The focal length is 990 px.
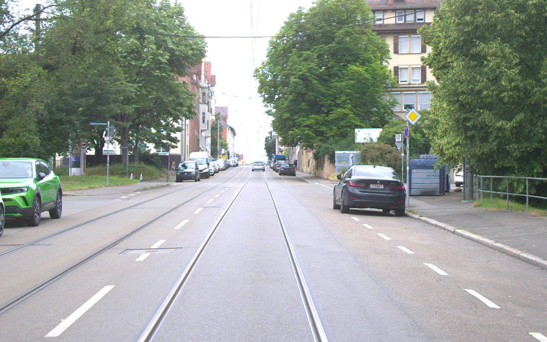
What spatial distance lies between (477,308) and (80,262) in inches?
251

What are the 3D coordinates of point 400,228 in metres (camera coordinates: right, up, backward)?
(2.92, -1.32, -22.71)

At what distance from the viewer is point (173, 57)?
74.1 meters

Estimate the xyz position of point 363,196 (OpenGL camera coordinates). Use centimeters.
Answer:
(253, -71, -2773)

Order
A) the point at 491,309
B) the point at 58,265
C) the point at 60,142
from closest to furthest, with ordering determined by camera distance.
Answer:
the point at 491,309, the point at 58,265, the point at 60,142

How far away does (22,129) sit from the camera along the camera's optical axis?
49.4 meters

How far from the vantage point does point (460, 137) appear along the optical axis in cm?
3264

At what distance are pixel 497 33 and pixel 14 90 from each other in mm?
32359

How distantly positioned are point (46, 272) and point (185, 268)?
185cm

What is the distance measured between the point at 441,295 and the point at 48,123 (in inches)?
1707

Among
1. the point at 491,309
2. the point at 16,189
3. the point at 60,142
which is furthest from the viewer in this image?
the point at 60,142

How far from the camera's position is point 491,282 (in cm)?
1301

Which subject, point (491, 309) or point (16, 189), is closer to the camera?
point (491, 309)

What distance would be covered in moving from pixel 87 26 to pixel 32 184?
28631 mm

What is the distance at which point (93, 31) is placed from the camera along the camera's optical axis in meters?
50.3

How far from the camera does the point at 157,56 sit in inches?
2902

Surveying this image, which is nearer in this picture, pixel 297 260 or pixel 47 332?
pixel 47 332

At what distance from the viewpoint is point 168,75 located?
74.0 metres

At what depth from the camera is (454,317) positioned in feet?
32.4

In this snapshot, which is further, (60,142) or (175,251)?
(60,142)

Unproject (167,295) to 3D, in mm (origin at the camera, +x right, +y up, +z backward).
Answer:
(-1165, -1359, -10864)

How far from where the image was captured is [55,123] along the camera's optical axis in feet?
171

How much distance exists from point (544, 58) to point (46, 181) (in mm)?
12733
